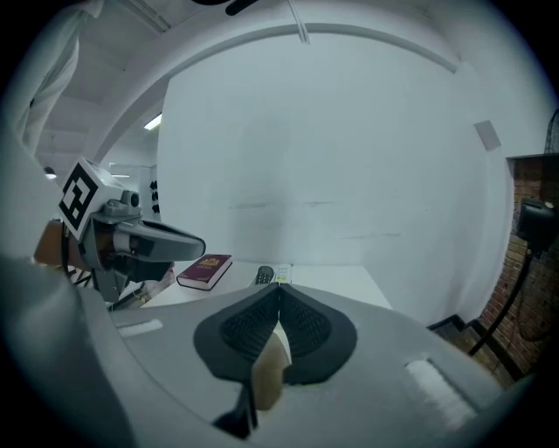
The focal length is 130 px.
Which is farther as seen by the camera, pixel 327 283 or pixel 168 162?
pixel 168 162

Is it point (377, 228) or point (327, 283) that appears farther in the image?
point (377, 228)

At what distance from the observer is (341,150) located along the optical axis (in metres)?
0.473

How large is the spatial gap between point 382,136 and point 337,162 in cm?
24.8

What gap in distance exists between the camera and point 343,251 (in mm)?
545

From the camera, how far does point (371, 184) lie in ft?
1.554

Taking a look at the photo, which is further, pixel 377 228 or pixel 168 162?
pixel 168 162

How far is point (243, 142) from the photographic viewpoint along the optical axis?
1.754ft

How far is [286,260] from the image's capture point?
23.64 inches

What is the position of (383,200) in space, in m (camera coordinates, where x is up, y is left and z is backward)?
(0.087, -0.438, -0.476)

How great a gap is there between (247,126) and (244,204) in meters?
0.361

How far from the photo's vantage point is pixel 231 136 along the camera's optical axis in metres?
0.537

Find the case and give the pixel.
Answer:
[267,372]

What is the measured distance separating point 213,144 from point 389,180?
0.830m

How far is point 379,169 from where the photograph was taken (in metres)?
0.455

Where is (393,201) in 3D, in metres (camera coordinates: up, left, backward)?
(0.085, -0.491, -0.466)

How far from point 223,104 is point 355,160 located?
0.689m

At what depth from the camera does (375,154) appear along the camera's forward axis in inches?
17.59
